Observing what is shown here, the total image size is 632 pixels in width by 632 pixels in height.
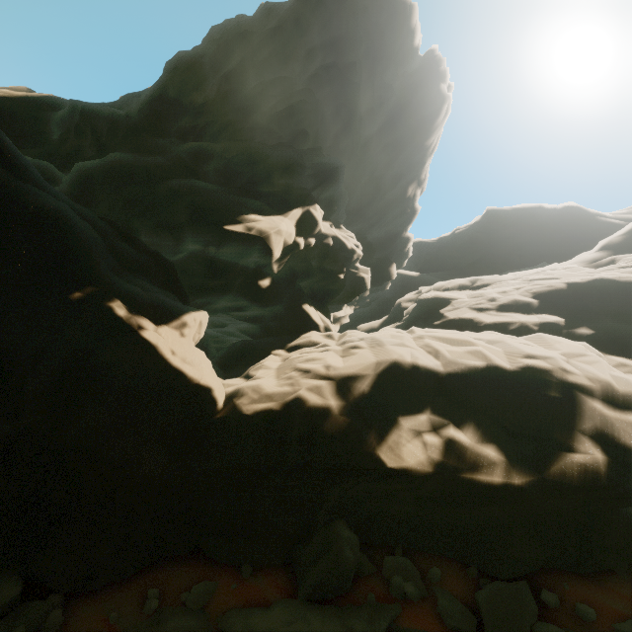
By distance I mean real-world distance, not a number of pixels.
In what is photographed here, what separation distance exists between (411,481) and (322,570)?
2.59m

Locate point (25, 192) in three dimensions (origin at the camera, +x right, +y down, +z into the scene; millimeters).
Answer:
(-6108, -2603, 6637)

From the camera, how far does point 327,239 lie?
612 inches

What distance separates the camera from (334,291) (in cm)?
1670

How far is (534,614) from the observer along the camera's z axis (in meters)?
5.93

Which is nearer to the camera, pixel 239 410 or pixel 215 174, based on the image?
pixel 239 410

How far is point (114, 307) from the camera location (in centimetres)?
695

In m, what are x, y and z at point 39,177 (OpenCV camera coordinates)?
(-7.27, -3.66, 8.33)

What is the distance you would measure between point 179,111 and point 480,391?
20.6 meters

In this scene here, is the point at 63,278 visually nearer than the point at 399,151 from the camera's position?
Yes

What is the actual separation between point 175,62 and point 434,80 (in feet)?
58.8

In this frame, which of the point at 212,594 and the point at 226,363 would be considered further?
the point at 226,363

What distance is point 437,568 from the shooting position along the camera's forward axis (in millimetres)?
6738

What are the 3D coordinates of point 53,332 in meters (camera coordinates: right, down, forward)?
(-5.95, 0.37, 7.17)

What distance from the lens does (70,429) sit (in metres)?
7.02

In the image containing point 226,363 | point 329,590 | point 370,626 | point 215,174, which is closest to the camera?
point 370,626

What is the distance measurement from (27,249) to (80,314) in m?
1.58

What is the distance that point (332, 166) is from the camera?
47.2 feet

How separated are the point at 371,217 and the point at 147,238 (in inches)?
797

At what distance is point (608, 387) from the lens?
834cm

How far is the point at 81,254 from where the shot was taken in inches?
281

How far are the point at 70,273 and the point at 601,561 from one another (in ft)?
42.8

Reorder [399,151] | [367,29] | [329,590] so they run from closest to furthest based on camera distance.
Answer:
[329,590] < [367,29] < [399,151]
